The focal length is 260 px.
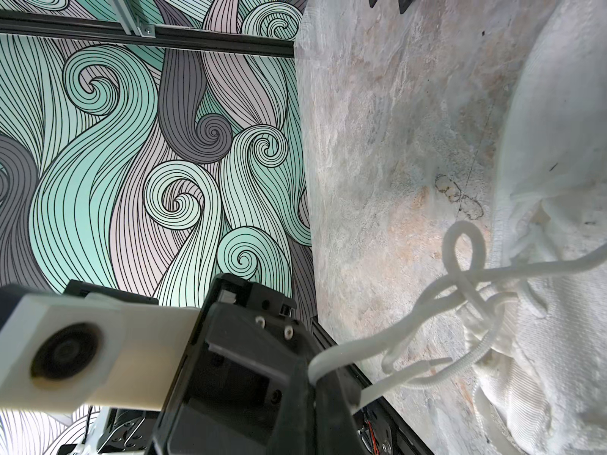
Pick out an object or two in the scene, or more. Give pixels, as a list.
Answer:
- lace (393, 343)
- loose looped knot (463, 252)

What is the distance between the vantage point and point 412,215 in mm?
287

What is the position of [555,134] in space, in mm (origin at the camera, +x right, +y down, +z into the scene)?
(124, -43, 122)

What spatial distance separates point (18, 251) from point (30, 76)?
372 mm

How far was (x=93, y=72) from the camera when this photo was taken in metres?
0.63

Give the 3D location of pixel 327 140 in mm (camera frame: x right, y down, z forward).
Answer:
(49, -162, 509)

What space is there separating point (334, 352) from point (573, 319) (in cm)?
11.3

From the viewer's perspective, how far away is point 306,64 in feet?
1.93

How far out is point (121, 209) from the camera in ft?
2.11

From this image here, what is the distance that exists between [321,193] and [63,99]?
2.112ft

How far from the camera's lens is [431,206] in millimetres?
256

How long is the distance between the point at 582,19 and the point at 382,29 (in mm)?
238

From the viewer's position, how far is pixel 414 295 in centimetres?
29.6

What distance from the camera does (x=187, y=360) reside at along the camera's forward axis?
0.14m

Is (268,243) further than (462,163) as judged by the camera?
Yes

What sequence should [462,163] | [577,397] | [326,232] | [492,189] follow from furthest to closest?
[326,232] → [462,163] → [492,189] → [577,397]

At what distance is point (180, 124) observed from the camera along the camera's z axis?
0.68 m

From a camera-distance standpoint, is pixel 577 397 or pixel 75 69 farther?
pixel 75 69
